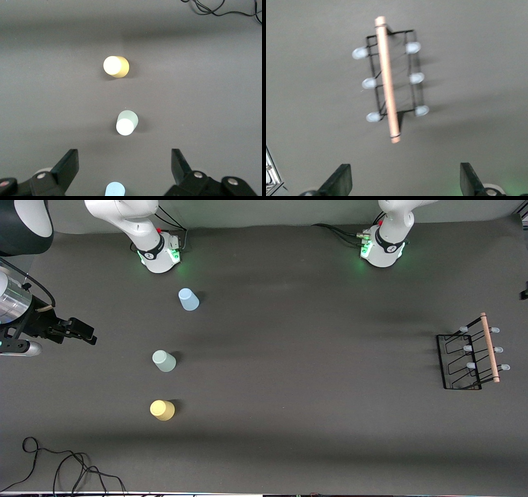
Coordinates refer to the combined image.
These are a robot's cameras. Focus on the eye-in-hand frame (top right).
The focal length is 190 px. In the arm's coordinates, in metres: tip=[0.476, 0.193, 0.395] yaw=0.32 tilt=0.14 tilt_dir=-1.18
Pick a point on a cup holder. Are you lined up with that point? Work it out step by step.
Cup holder: pixel (387, 80)
Spot straight below the gripper: (413, 96)
Error right in the picture ~ -0.047 m
Error up in the picture ~ 0.064 m
Picture right, in the arm's axes = (cos(yaw), sin(yaw)) = (cos(0.32), sin(0.32)) = (0.949, 0.315)
Picture up, in the arm's axes = (-sin(yaw), cos(yaw)) = (-0.315, 0.949)
Move = error right * picture right + error up * picture up = -0.047 * (0.949, 0.315) + 0.064 * (-0.315, 0.949) = (-0.065, 0.046) m
New position = tip + move = (0.476, 0.193) + (-0.065, 0.046) = (0.411, 0.239) m
Distance to move = sqrt((-0.065)**2 + 0.046**2) = 0.080 m
Lined up (within 0.02 m)? 0.080 >= 0.02, so no
